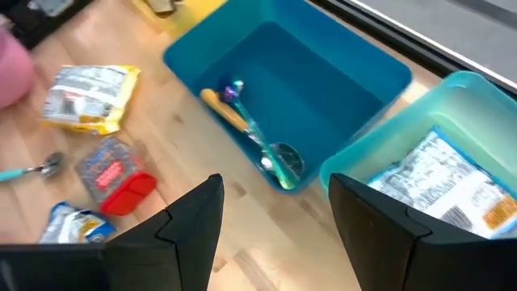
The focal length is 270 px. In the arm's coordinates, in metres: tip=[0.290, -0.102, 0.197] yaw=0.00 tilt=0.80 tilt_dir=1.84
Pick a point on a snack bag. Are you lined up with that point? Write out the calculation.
Snack bag: at (452, 190)
Where the gripper would land if it went straight down: (314, 232)
Offset right in the image ≈ 0.131 m
Offset up in the image ≈ 0.032 m
Image right, in the arm's axes = (cos(yaw), sin(yaw)) = (cos(0.00), sin(0.00)) = (1.000, 0.000)
Image up, in the arm's axes = (-sin(yaw), cos(yaw)) = (0.000, 1.000)
Move = offset right × image right + offset up × image up = 0.131 × (1.000, 0.000) + 0.032 × (0.000, 1.000) = (0.131, 0.032) m
New position = tip + move = (0.290, -0.102) + (0.131, 0.032) = (0.421, -0.070) m
Length of the move = √(0.131² + 0.032²) = 0.135 m
Lined up (within 0.02 m)? 0.135 ≥ 0.02, so no
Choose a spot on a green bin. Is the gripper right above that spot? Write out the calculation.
Green bin: at (452, 106)
Where the gripper would land if it went straight down: (314, 232)
Offset right in the image ≈ 0.160 m
Offset up in the image ≈ 0.127 m
Image right, in the arm's axes = (cos(yaw), sin(yaw)) = (cos(0.00), sin(0.00)) = (1.000, 0.000)
Image up, in the arm's axes = (-sin(yaw), cos(yaw)) = (0.000, 1.000)
Move = offset right × image right + offset up × image up = 0.160 × (1.000, 0.000) + 0.127 × (0.000, 1.000) = (0.160, 0.127) m
New position = tip + move = (0.290, -0.102) + (0.160, 0.127) = (0.450, 0.025) m
Length of the move = √(0.160² + 0.127²) = 0.204 m
Lined up (within 0.02 m)? 0.204 ≥ 0.02, so no
